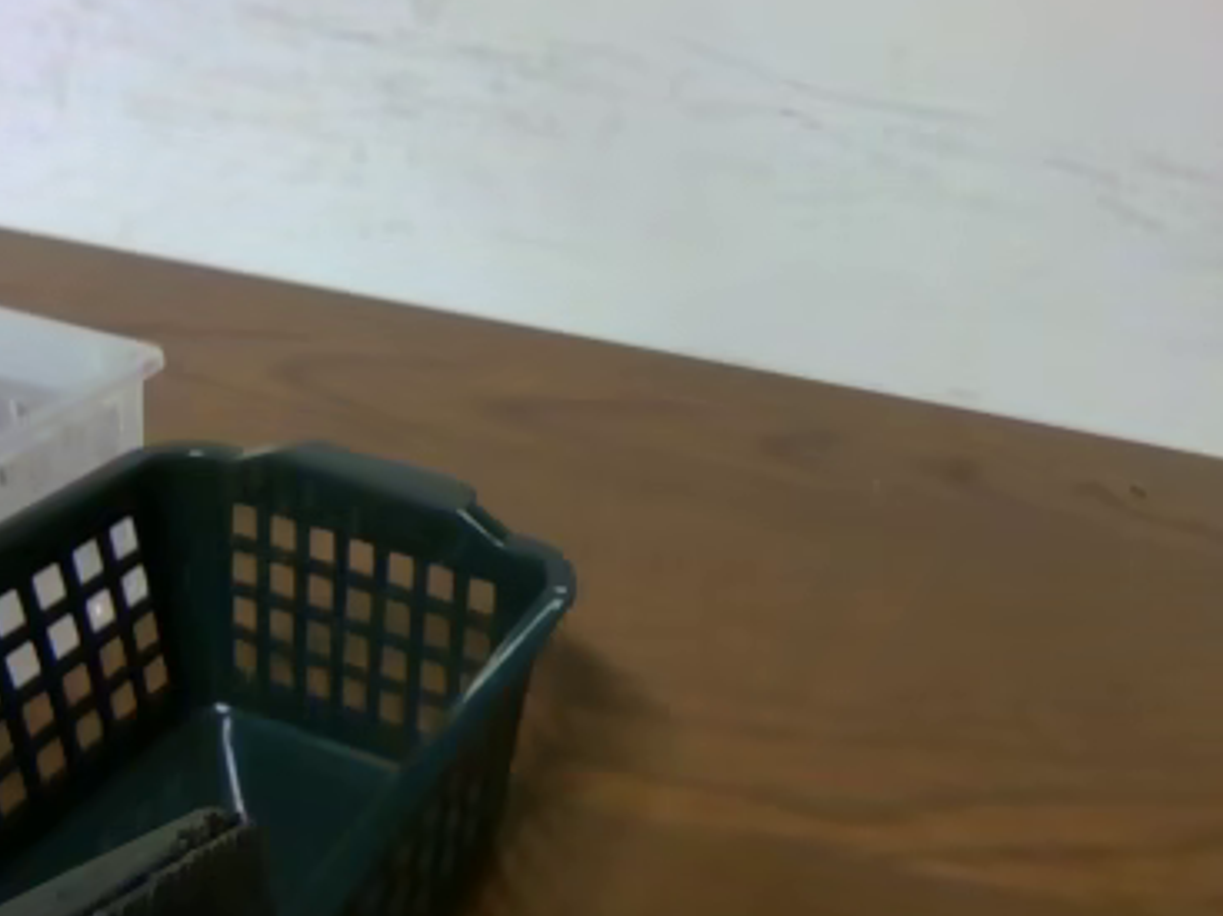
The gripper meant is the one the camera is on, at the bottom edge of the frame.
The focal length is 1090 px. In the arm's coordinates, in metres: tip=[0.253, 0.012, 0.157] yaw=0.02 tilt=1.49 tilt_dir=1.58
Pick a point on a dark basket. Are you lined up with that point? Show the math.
Dark basket: pixel (148, 767)
Spot straight below the gripper: below the picture
Offset right in the picture ≈ -0.160 m
Offset up in the picture ≈ 0.163 m
Picture right, in the arm's axes = (cos(yaw), sin(yaw)) = (cos(0.02), sin(0.02)) = (1.000, 0.020)
Picture up, in the arm's axes = (-sin(yaw), cos(yaw)) = (-0.020, 1.000)
Move = offset right × picture right + offset up × picture up = -0.160 × (1.000, 0.020) + 0.163 × (-0.020, 1.000) = (-0.163, 0.160) m
Target = tip + move = (0.253, 0.012) + (-0.163, 0.160) = (0.090, 0.172) m
Distance to move = √((-0.163)² + 0.160²) = 0.228 m
Lined up (within 0.02 m)? 0.228 ≥ 0.02, so no
